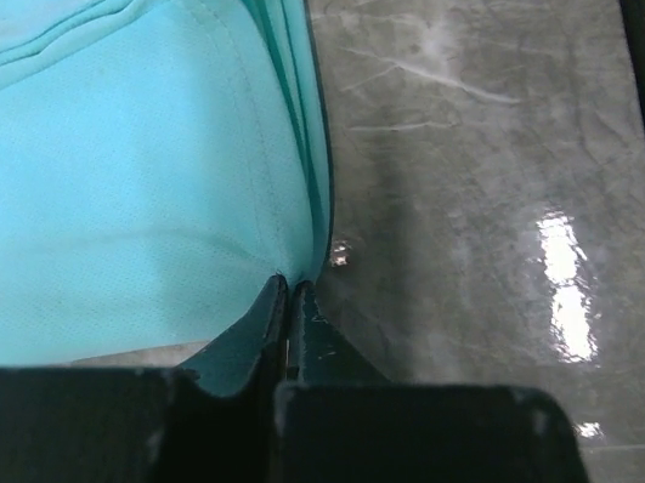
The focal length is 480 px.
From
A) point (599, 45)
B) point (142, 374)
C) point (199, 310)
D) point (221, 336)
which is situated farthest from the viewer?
point (199, 310)

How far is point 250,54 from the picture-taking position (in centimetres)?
14.7

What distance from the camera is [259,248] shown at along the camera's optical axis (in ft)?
0.507

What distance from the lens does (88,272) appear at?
16.8 cm

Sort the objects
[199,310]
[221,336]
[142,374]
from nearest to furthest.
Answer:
[142,374], [221,336], [199,310]

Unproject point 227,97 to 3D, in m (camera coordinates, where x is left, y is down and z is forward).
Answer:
(0.030, -0.046, 0.151)

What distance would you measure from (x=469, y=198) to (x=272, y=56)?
0.075 m

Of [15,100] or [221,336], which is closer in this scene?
[221,336]

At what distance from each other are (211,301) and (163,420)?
12.9 cm

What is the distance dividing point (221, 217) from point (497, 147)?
0.290ft

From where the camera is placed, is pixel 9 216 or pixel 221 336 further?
pixel 9 216

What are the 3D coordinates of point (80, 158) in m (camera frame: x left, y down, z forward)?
(0.086, -0.030, 0.166)

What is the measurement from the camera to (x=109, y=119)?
162mm

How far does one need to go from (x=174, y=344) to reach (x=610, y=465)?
0.140 m

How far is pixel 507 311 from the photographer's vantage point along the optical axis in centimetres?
14.2

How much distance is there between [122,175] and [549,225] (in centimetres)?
13.9

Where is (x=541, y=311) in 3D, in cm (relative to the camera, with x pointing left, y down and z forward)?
(-6.4, 2.0, 14.0)

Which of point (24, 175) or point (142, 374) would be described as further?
point (24, 175)

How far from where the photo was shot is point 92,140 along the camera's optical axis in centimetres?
16.4

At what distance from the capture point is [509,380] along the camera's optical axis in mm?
143

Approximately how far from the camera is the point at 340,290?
154mm

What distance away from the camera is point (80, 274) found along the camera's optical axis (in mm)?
169

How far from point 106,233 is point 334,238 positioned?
0.266ft
